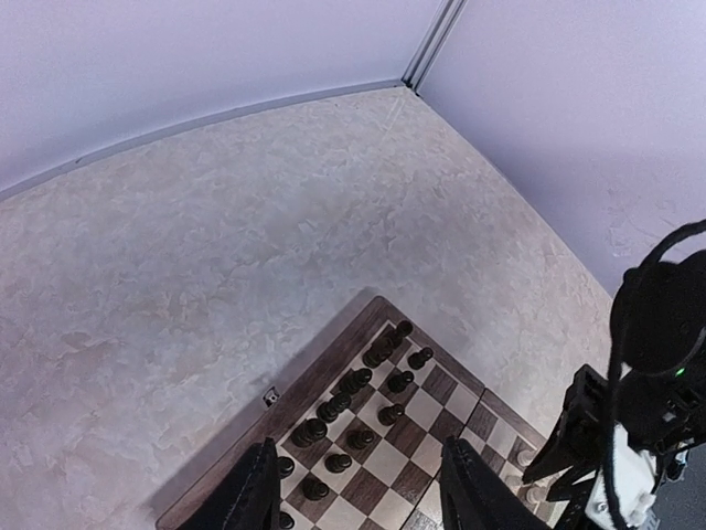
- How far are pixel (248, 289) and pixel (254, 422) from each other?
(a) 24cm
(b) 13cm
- b
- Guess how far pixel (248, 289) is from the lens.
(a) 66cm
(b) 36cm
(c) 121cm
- b
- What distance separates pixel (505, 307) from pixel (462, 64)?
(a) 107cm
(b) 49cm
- b
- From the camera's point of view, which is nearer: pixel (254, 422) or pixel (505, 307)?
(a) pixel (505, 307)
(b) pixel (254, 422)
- b
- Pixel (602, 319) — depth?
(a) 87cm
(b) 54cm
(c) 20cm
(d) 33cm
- b
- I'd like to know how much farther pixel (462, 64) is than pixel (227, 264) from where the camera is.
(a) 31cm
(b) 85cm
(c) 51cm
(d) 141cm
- a
